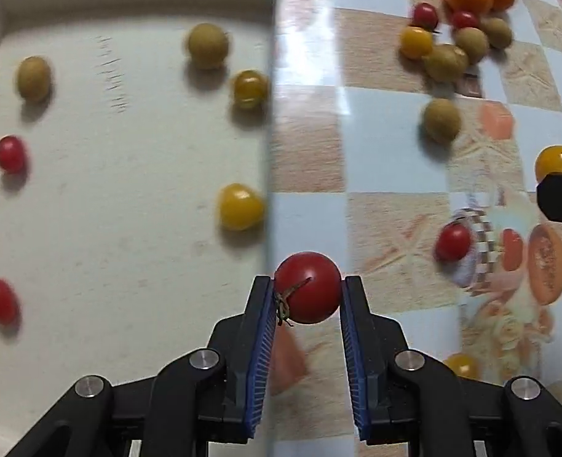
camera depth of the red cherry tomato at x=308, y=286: 11.4 centimeters
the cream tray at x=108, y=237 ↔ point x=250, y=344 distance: 12.5 centimeters
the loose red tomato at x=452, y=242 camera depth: 18.9 centimeters
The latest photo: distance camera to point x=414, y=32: 20.7 centimeters
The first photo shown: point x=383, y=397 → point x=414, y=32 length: 21.7 centimeters
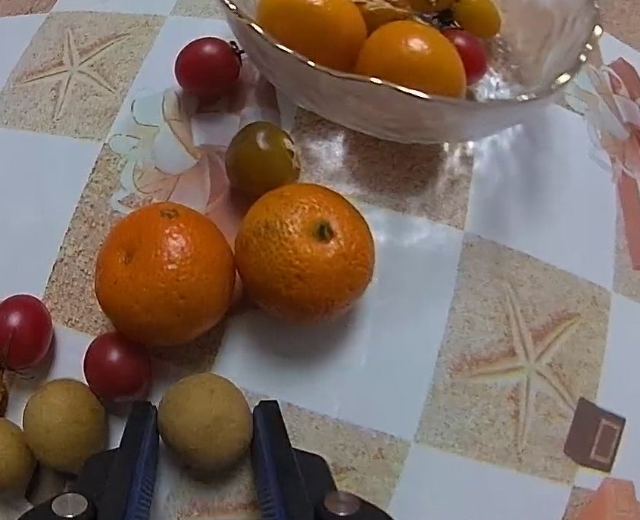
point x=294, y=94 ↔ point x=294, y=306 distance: 6.3 centimeters
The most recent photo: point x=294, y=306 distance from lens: 11.4 centimeters
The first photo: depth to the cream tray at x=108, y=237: 18.3 centimeters
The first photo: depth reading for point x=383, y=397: 7.4 centimeters
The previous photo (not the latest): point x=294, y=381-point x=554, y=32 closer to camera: point x=294, y=381
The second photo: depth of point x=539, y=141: 15.8 centimeters
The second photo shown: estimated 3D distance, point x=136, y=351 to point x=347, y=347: 6.0 centimeters
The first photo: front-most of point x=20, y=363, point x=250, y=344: point x=250, y=344
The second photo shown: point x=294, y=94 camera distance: 13.3 centimeters
